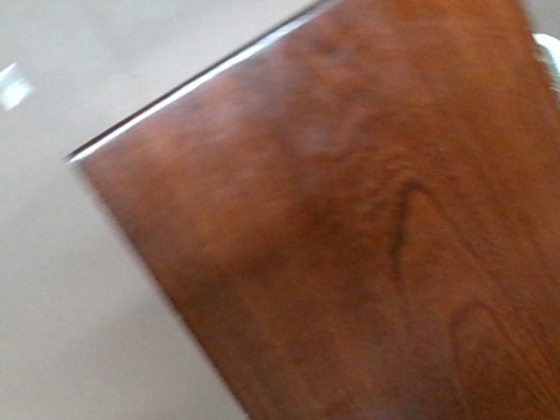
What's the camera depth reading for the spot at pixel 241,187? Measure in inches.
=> Looks like 12.7 inches.
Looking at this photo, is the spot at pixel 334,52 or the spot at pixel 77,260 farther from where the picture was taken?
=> The spot at pixel 77,260 sits farther back.
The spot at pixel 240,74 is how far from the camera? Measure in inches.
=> Somewhere near 12.2 inches.
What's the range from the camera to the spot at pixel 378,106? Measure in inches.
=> About 12.8 inches from the camera.
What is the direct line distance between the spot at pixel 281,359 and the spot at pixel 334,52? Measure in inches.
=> Best guess: 7.2 inches.
